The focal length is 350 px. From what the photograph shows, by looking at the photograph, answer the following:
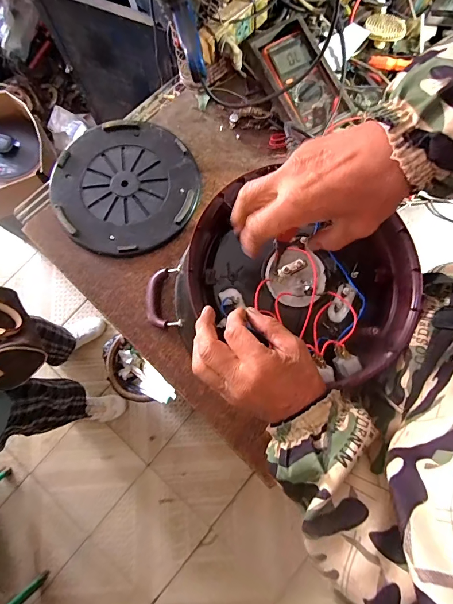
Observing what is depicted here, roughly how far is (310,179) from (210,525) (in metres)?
1.26

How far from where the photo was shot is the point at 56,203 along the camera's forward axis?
58.9 centimetres

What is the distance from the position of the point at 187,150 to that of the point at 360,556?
0.59m

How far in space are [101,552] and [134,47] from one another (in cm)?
147.2

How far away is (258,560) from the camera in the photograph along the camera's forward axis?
3.936 feet

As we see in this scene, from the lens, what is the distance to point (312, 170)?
249 millimetres

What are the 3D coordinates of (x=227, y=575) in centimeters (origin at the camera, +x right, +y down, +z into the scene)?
(0.0, 83.6, 118.5)

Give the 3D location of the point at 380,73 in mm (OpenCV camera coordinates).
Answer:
(290, -432, 621)

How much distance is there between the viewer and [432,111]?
0.21m

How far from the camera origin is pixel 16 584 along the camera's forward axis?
1177 millimetres

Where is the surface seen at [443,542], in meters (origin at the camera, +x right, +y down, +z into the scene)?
(0.124, 0.135, 0.218)

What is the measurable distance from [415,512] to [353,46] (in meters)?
0.76

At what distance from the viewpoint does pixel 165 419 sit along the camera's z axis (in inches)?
49.62

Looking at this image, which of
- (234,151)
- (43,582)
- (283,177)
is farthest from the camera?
(43,582)

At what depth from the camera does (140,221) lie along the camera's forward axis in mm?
590

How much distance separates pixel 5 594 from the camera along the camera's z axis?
1159 millimetres

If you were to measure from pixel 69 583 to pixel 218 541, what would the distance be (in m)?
0.46

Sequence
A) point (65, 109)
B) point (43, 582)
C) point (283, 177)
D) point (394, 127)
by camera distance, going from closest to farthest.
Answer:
point (394, 127) → point (283, 177) → point (43, 582) → point (65, 109)

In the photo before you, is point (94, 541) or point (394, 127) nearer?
point (394, 127)

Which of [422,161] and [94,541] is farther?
[94,541]

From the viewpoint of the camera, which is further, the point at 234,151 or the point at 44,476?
the point at 44,476

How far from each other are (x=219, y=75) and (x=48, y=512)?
1.36 meters

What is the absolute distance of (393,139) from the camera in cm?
22.2
